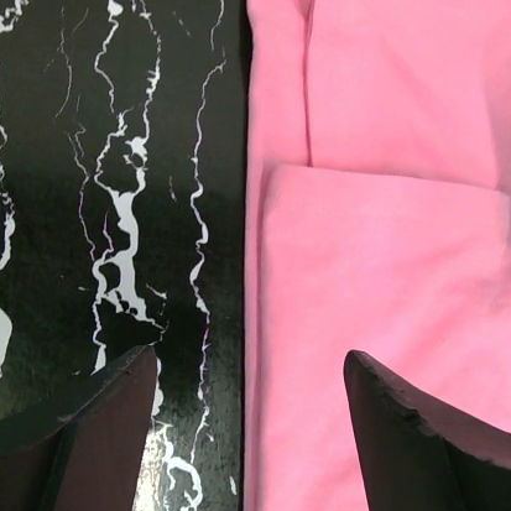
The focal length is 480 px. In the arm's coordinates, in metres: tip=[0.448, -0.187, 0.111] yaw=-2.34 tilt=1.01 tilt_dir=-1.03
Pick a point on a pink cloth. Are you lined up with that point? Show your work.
Pink cloth: at (410, 120)
Spot straight below the gripper: (175, 357)
Gap right in the picture ≈ 0.135 m
Gap up in the picture ≈ 0.143 m
Picture right, in the arm's axes = (cos(yaw), sin(yaw)) = (cos(-2.34), sin(-2.34)) = (-0.696, -0.718)
Picture up, in the arm's axes = (-sin(yaw), cos(yaw)) = (0.718, -0.696)
Move = gap right × picture right + gap up × picture up = 0.135 × (-0.696, -0.718) + 0.143 × (0.718, -0.696) = (0.009, -0.196) m
Target = tip + move = (0.448, -0.187) + (0.009, -0.196) = (0.457, -0.383) m
Distance to move = √(0.009² + (-0.196)²) = 0.196 m
Lined up (within 0.02 m)? 0.196 ≥ 0.02, so no
